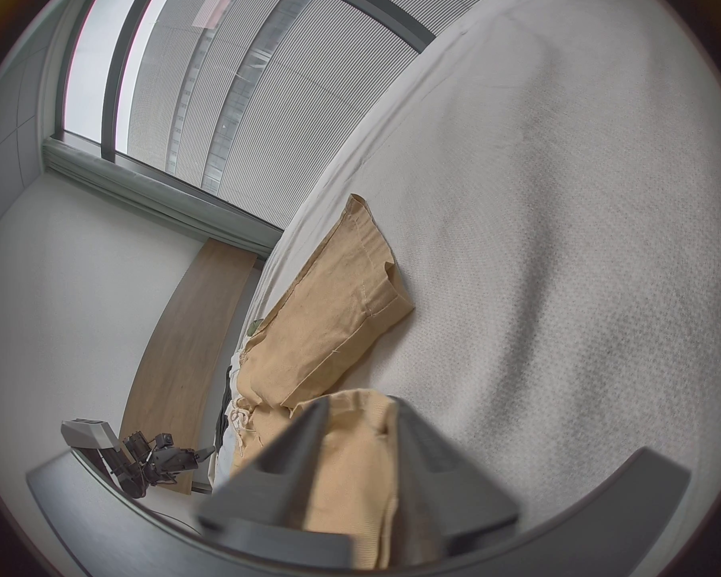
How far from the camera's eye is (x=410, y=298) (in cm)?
12.6

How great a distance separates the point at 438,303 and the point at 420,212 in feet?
0.273

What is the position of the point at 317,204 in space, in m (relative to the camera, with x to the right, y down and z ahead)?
(-0.124, -0.241, 0.565)

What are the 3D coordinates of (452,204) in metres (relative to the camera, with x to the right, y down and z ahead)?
(0.062, -0.057, 0.128)

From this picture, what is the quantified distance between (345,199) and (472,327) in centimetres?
32.7

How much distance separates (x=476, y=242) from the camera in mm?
101

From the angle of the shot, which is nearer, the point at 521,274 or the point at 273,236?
the point at 521,274

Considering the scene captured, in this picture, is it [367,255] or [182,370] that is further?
[182,370]

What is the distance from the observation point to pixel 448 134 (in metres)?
0.162

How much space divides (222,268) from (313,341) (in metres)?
1.393

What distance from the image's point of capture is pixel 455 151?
144 mm

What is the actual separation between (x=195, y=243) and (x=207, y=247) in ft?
0.428

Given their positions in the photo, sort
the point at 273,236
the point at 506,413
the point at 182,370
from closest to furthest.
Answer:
the point at 506,413
the point at 182,370
the point at 273,236

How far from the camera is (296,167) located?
3.451 feet

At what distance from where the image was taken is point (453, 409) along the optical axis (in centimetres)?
7.6

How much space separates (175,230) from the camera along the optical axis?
113.7cm

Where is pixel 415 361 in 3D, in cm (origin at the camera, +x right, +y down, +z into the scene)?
(2.9, 3.8, 10.5)

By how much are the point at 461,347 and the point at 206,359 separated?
1227mm

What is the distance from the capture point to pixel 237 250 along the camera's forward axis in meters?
1.341

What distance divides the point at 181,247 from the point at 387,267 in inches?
64.21

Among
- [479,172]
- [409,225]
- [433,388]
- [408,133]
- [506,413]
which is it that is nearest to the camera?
[506,413]

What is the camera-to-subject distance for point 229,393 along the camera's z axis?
1.704 ft
